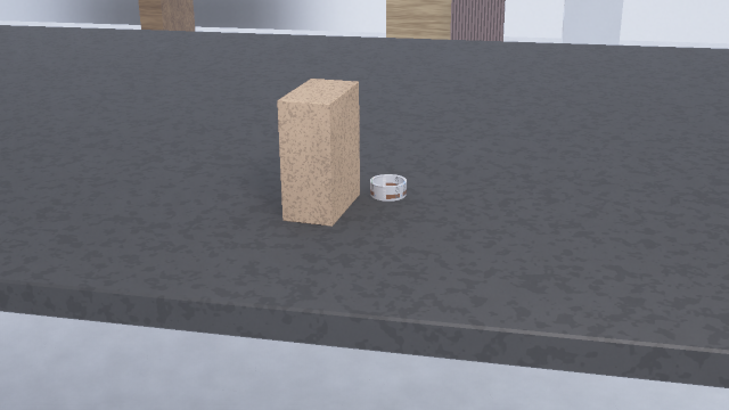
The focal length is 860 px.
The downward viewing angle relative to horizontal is 22°.
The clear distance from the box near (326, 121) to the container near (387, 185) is 10 mm.
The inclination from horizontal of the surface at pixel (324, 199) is 90°.
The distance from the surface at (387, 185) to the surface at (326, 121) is 145 mm.
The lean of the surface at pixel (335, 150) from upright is 0°.
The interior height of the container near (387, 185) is 11 mm.
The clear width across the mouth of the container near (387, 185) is 31 mm.
